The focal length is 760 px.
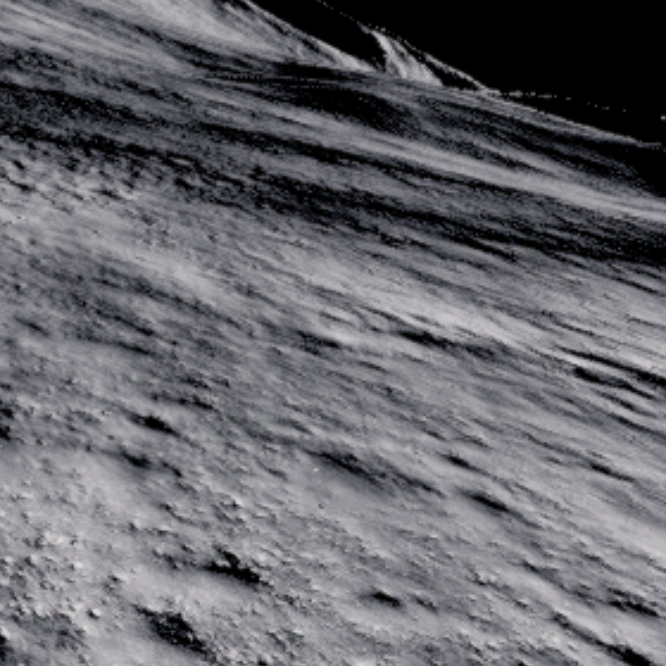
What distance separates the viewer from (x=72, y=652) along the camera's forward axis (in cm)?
483

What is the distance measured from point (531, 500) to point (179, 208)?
21.5m

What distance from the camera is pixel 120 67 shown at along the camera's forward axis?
280 feet

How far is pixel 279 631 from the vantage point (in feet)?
18.5

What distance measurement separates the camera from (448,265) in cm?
2778

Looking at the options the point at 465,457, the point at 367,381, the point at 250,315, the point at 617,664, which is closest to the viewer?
the point at 617,664

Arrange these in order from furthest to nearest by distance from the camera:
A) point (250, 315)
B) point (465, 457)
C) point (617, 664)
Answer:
point (250, 315) → point (465, 457) → point (617, 664)

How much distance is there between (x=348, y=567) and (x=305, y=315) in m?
10.5

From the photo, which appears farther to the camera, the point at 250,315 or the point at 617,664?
the point at 250,315

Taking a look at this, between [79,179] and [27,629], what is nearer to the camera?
[27,629]

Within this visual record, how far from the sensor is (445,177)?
167 feet

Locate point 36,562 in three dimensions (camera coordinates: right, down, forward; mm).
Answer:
(-2397, 1843, 5770)

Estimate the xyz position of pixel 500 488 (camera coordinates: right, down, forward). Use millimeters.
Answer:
(2156, 2049, 9780)

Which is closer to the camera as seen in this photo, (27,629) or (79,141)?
(27,629)

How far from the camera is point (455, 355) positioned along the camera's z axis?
16.7 meters

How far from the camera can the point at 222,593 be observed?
5961 millimetres

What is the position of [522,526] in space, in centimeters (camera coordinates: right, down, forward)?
(220, 229, 876)

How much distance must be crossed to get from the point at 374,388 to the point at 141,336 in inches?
156

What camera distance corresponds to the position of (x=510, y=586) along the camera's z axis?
726 centimetres

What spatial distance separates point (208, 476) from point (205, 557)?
171cm

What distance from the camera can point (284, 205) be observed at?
33.2 m

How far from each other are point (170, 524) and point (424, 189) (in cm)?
3901

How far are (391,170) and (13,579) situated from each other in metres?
45.6
